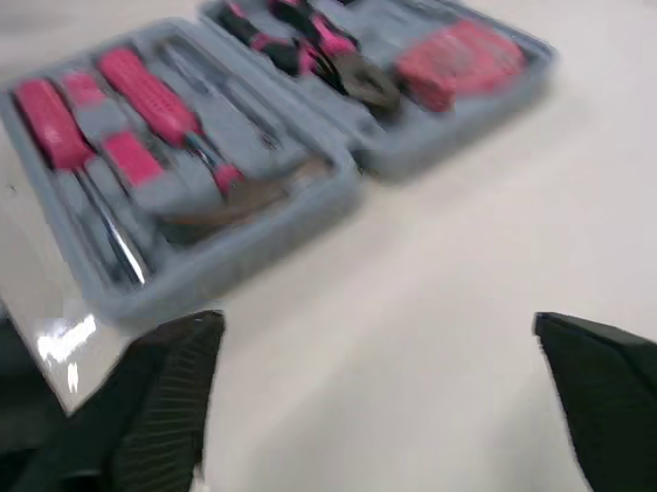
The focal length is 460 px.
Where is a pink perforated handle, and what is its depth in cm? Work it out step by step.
Position in the image: (54, 127)
Edges: (34, 135), (70, 114)
Span in the image = √((70 - 34)² + (135 - 114)²) = 42 px
True span ≈ 2.1 cm
Distance = focal length · true span / span in the image = 460 · 2.1 / 42 = 23.0 cm
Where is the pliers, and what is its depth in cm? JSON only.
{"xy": [326, 53], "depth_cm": 25.7}
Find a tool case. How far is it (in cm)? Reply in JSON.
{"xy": [295, 137], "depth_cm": 22.3}
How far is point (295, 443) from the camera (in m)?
0.146
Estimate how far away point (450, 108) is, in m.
0.223
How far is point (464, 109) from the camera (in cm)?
21.9
